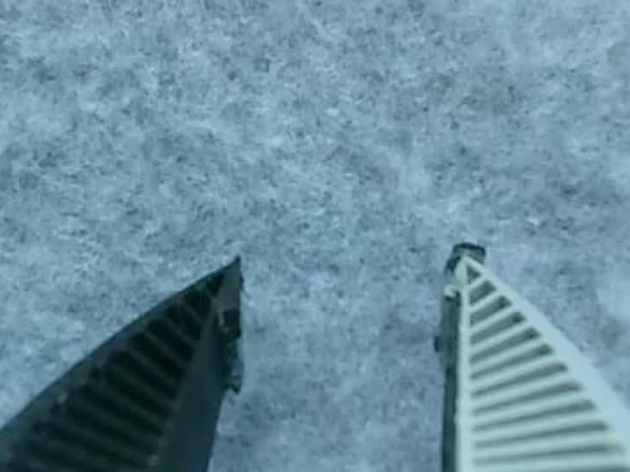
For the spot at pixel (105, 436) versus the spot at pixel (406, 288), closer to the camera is the spot at pixel (105, 436).
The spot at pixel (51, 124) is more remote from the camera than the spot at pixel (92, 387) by 3.2 centimetres.
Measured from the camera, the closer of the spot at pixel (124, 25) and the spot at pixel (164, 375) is the spot at pixel (164, 375).
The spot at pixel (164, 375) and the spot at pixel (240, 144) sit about 4.4 centimetres from each other.
